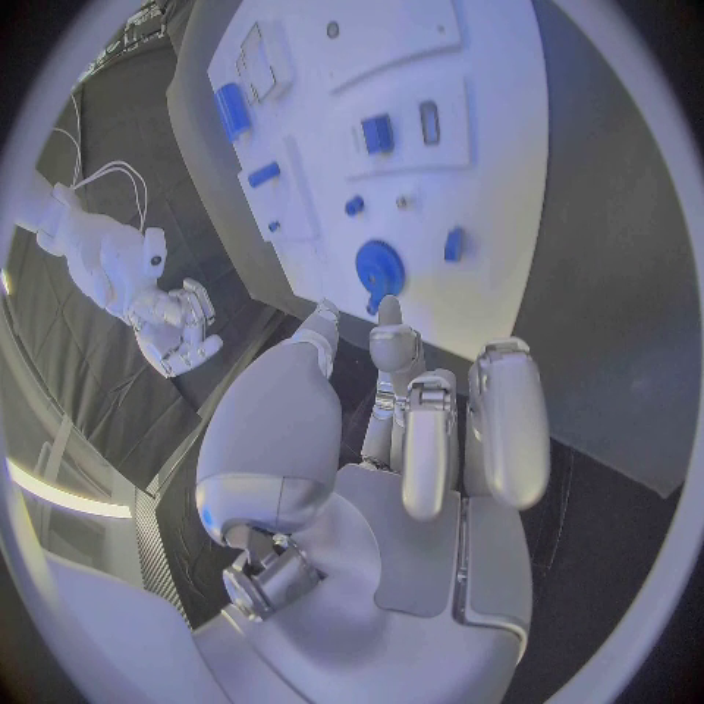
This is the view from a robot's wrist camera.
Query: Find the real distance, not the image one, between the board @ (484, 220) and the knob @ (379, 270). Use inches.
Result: 4.3 in
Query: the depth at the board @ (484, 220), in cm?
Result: 12.0 cm
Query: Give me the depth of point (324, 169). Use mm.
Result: 177 mm
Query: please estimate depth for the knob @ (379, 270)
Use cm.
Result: 20.2 cm
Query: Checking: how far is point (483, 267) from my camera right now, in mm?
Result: 143 mm
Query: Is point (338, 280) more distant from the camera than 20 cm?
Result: Yep
